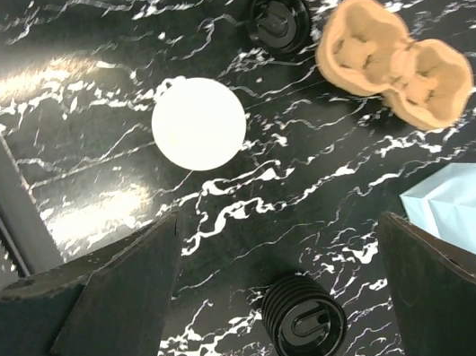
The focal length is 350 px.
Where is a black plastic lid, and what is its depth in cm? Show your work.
Pixel: (303, 318)
Edges: (269, 290), (333, 354)
Apparent span = sqrt((333 - 269)^2 + (354 - 290)^2) = 91 px
Real span ≈ 10.5 cm
Depth = focal length * real span / apparent span = 350 * 10.5 / 91 = 40.4 cm
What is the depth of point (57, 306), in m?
0.066
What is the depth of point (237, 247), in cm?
45.0
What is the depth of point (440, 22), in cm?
54.0
